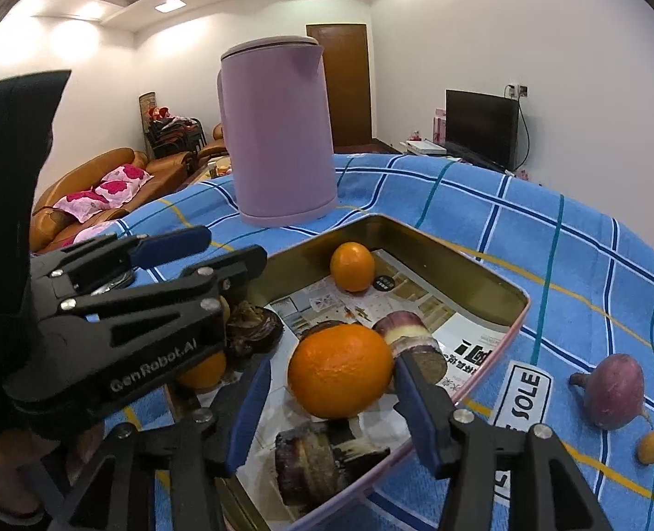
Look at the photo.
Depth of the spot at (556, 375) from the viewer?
13.8 centimetres

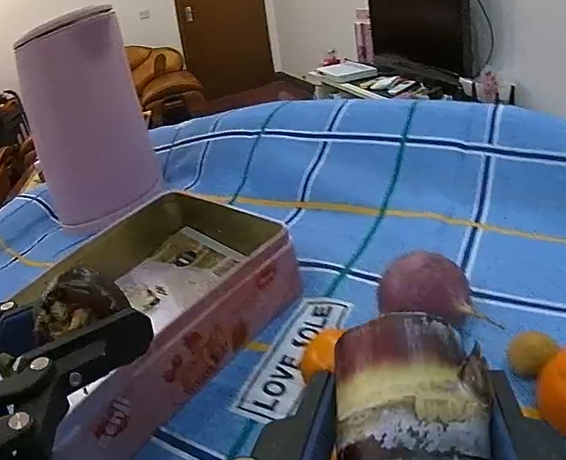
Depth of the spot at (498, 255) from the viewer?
28.5 centimetres

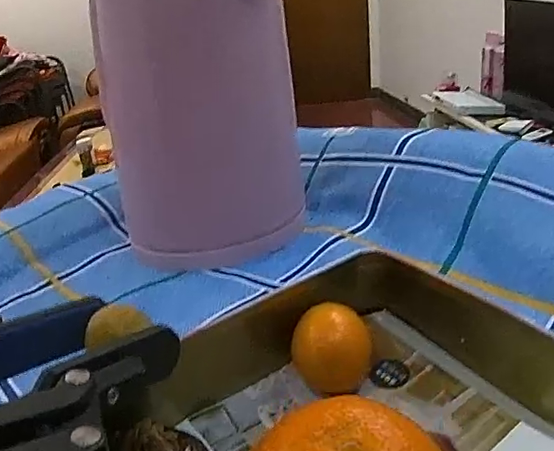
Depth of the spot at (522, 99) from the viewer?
195.8 centimetres

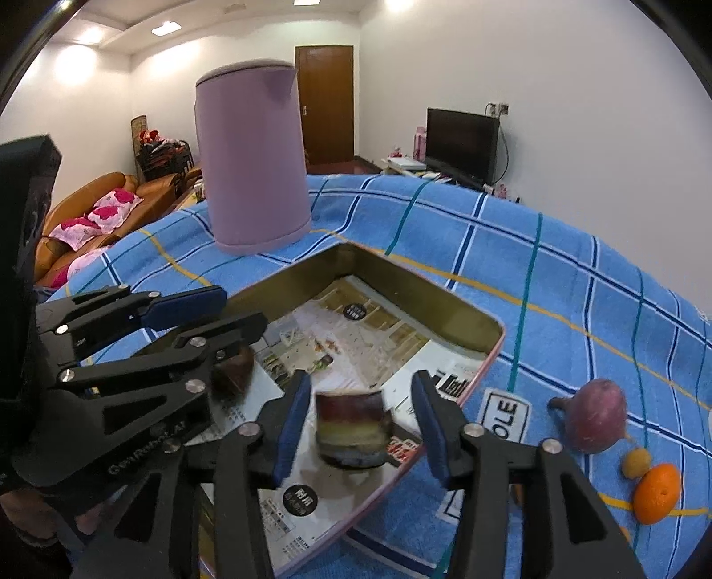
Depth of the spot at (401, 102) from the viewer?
227.1 centimetres

